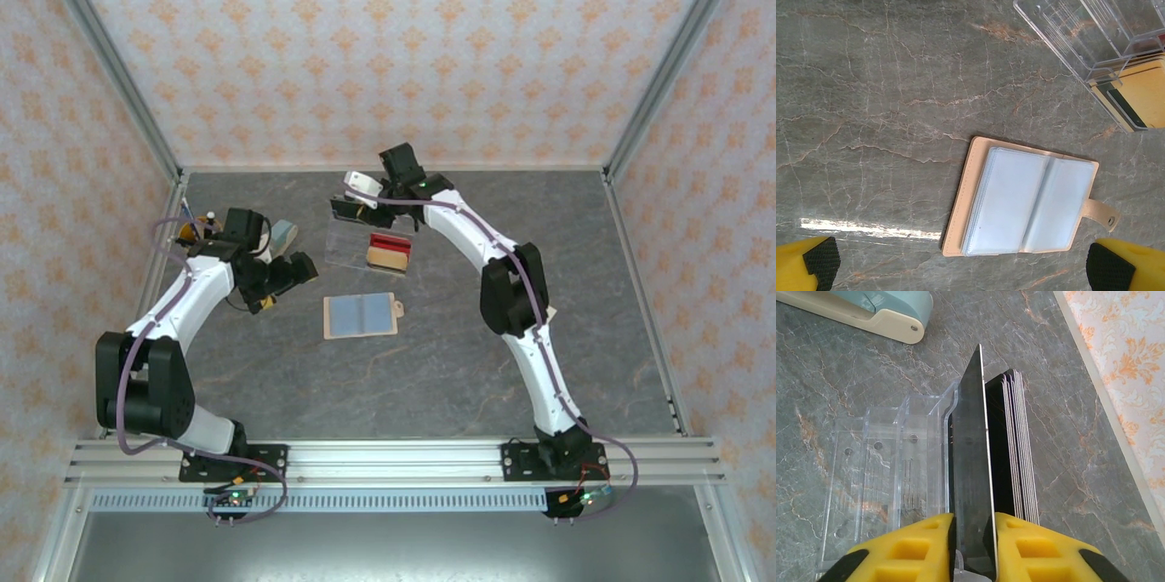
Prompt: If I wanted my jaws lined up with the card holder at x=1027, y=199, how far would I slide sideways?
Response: 59 mm right.

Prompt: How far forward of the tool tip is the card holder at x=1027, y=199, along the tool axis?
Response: Approx. 124 mm.

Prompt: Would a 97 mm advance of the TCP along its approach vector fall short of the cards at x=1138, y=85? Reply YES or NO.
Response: YES.

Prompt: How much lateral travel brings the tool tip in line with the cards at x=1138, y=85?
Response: 147 mm right.

